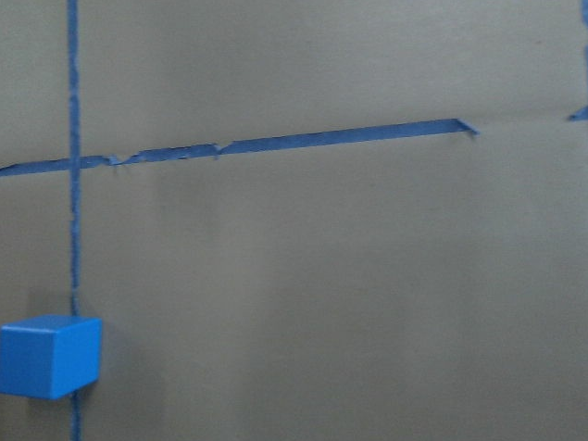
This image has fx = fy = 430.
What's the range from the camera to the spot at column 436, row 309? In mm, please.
301

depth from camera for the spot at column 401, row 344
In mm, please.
304

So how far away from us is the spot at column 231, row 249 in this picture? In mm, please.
332

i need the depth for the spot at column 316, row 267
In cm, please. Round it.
32

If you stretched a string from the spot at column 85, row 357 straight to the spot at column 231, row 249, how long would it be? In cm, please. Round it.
14

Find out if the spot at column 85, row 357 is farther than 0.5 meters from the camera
No

